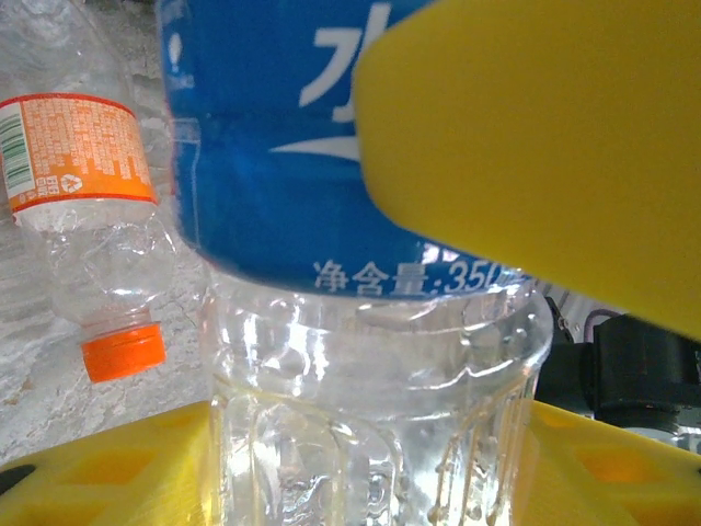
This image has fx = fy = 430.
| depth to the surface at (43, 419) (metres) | 0.18 |
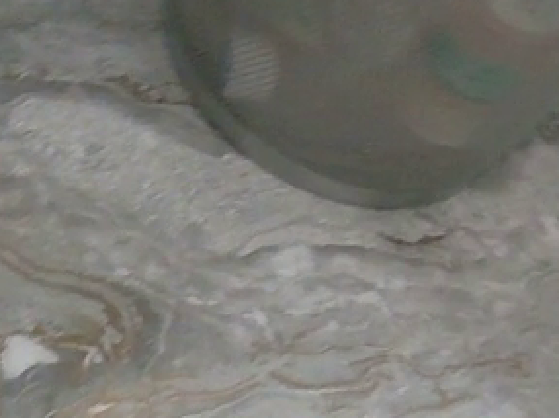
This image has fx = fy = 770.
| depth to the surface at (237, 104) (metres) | 0.38 |
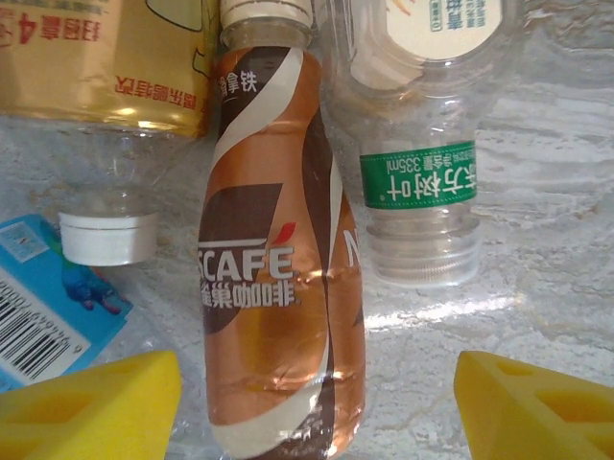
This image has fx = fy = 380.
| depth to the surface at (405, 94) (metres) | 0.11 |
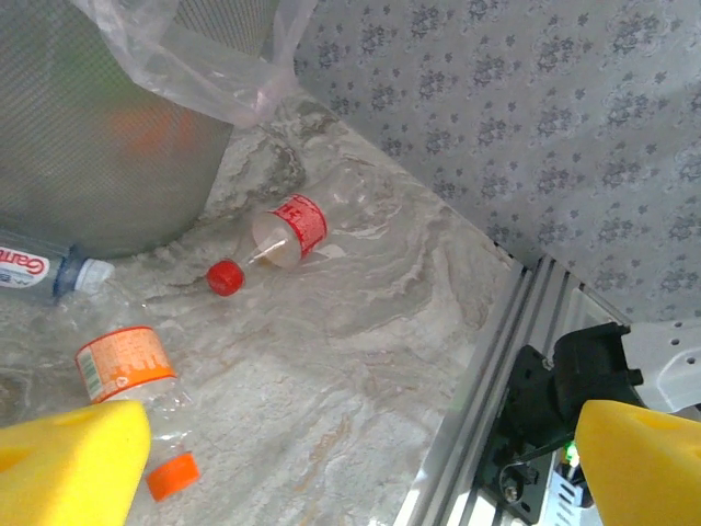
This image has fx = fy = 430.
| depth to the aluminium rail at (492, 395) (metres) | 0.48 |
